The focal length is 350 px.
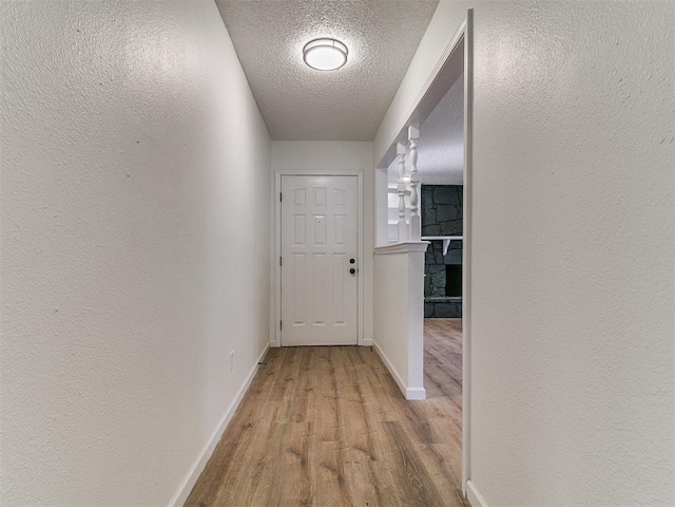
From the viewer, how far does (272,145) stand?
3893 mm

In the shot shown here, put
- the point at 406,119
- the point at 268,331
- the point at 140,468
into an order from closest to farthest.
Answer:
the point at 140,468
the point at 406,119
the point at 268,331

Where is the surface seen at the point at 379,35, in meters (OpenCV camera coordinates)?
(0.25, -1.28, 2.07)

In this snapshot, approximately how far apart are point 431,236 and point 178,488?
18.6 ft

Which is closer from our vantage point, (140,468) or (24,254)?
(24,254)

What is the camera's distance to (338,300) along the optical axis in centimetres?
394

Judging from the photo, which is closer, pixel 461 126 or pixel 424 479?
pixel 424 479

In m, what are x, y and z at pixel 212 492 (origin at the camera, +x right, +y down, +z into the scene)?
(-0.52, 0.99, 1.46)

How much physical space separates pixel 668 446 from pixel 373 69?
2449mm

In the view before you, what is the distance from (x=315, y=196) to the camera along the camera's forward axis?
12.8 ft

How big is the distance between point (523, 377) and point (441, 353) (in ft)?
9.33

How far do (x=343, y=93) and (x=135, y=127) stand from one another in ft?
6.76

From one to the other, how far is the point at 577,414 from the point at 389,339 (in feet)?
7.42

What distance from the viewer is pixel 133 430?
1.03 meters

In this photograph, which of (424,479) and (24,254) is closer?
(24,254)

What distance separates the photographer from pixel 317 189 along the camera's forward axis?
12.9 feet

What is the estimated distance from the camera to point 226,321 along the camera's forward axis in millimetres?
2027

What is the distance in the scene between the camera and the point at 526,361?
103cm

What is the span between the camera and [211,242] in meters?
1.77

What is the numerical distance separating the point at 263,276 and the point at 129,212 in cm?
243

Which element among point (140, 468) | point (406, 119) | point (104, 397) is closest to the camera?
point (104, 397)

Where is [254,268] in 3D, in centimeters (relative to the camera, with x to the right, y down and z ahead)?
(-70, 13, 298)

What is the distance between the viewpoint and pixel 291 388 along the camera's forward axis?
262cm
